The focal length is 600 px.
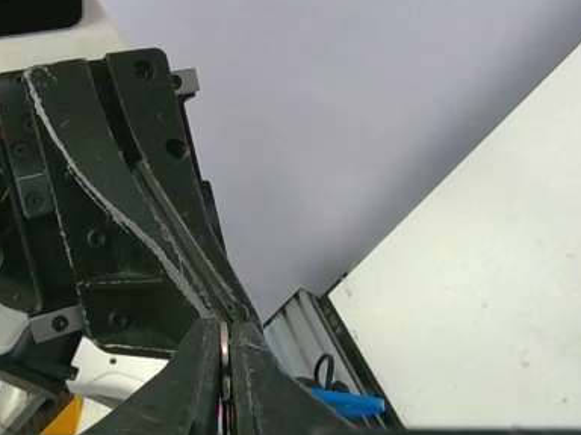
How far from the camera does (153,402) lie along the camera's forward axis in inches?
3.46

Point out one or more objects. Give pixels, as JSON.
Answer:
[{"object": "thin metal strip", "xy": [226, 369]}]

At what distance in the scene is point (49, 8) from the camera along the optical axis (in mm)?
218

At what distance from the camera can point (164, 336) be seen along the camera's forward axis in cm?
19.5

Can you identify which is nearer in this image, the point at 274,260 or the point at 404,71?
the point at 404,71

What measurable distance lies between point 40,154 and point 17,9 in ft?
0.18

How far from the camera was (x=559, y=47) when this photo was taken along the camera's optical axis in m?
0.82

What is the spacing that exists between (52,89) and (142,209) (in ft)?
0.18

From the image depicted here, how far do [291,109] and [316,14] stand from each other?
11.4 centimetres

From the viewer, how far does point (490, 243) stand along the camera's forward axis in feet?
2.29

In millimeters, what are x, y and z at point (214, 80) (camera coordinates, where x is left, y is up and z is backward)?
(91, 161, -708)

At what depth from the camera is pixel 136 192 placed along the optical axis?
0.18m

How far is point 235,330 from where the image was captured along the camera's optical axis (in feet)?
0.44

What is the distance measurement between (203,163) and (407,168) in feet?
0.93

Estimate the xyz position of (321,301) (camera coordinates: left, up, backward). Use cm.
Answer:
(-4.3, -12.1, -85.9)

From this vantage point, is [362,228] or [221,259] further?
[362,228]

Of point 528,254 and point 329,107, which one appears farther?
point 329,107

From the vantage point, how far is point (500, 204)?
2.366 ft
